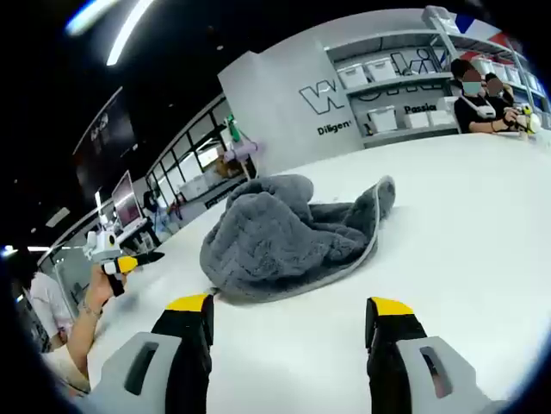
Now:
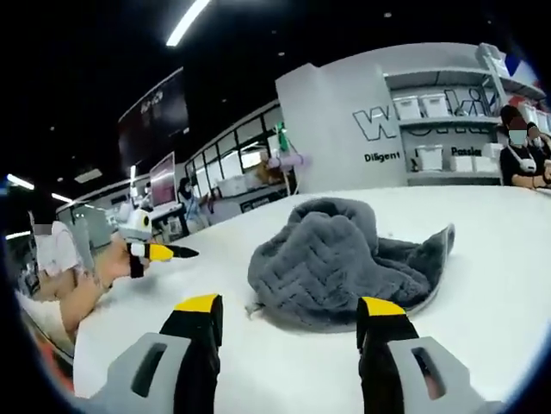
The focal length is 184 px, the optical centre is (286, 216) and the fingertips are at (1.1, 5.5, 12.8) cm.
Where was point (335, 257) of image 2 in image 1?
[259, 230]
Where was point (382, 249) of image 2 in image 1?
[318, 215]
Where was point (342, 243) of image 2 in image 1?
[264, 217]
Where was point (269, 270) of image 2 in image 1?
[211, 255]
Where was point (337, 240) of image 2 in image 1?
[260, 215]
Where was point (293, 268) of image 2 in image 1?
[228, 248]
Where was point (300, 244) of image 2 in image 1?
[231, 226]
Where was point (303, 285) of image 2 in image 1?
[238, 261]
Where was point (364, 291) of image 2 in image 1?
[292, 256]
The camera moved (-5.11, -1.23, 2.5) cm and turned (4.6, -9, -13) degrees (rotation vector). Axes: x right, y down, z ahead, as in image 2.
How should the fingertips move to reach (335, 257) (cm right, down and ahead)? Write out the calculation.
Same point in image 1: (259, 230)
Lens distortion: small
Without the rotation = (259, 230) rotated by (-4.6, 9, 13) degrees = (284, 241)
Parallax in x = 284 - 335 = -51 px
Pixels from centre = 284 - 286 = -2 px
Depth = (focal length · move right - pixels from centre · move ahead) / parallax = (184 · (-5.11) - (-2) · 2.5) / (-51) = (-940.24 - (-5)) / (-51) = -935.24 / (-51) = 18.3 cm
Right of the camera ≈ 5.1 cm
Down from the camera ≈ 4.3 cm
Offset = (right, down, depth) - fingertips = (5.1, 4.3, 18.3) - (1.1, 5.5, 12.8) = (4.0, -1.2, 5.5) cm
Would the fingertips close on that exact spot? no
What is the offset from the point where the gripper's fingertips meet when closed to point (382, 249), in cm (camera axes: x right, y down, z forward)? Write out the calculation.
Same point in image 1: (318, 215)
Lens distortion: too large to triangulate
Depth by eye ≈ 24.3 cm
Right of the camera ≈ 14.4 cm
Down from the camera ≈ 4.9 cm
Offset = (right, down, depth) - fingertips = (14.4, 4.9, 24.3) - (1.1, 5.5, 12.8) = (13.3, -0.6, 11.5) cm
Would the fingertips close on that exact spot? no
